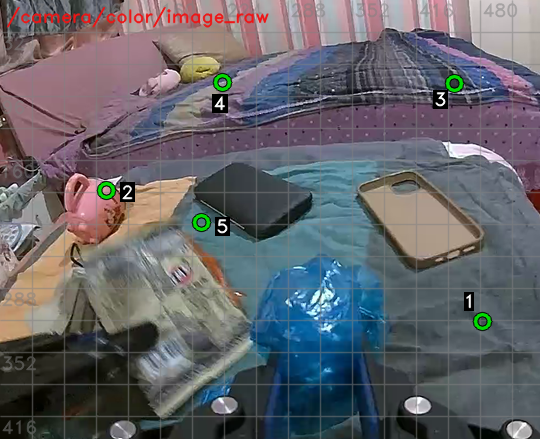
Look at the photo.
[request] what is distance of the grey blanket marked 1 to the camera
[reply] about 18.7cm
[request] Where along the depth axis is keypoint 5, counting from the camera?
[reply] about 39.8cm
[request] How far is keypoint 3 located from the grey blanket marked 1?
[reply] about 80.6cm
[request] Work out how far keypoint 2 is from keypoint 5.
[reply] about 15.6cm
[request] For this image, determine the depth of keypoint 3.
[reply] about 76.5cm
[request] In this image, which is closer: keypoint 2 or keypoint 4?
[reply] keypoint 2
